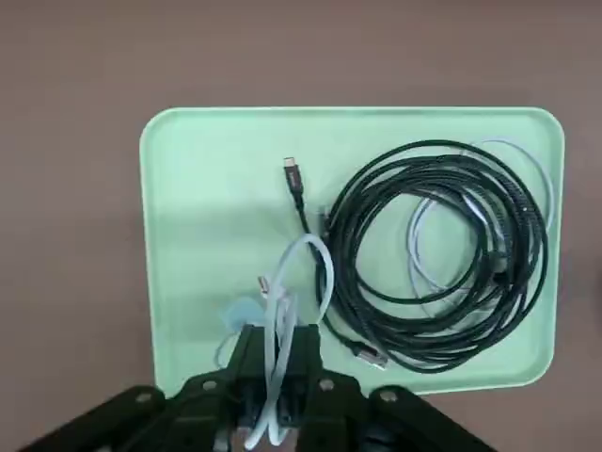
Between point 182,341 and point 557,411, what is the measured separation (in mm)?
382

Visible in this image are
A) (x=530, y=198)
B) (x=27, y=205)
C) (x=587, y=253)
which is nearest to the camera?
(x=27, y=205)

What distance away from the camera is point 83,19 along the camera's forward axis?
0.294 m

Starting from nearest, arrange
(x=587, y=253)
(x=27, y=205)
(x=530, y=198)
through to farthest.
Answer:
(x=27, y=205), (x=530, y=198), (x=587, y=253)

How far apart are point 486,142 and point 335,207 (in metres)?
0.155

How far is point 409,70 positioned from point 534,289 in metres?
0.239

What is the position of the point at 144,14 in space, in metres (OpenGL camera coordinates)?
(-0.132, 0.178, -0.298)

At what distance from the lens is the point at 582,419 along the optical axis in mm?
375

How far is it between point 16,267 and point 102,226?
0.080 meters

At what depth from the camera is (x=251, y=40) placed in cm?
30.8

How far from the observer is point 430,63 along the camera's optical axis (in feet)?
1.065

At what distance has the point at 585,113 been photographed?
13.52 inches

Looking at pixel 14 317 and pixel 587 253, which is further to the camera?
pixel 587 253

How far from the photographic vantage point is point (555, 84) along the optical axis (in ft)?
1.108

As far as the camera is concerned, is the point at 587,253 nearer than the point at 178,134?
No

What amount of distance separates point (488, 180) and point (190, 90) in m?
0.273

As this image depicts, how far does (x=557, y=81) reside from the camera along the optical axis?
0.338 meters

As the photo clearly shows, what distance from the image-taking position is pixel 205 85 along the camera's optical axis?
30.8 cm

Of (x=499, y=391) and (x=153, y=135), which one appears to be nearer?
(x=153, y=135)

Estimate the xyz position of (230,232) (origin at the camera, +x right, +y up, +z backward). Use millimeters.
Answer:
(-64, -2, -321)

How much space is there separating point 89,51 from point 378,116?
0.815 feet

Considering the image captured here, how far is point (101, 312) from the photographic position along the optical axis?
31.7 centimetres

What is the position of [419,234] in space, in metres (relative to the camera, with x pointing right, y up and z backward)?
(0.107, -0.005, -0.339)
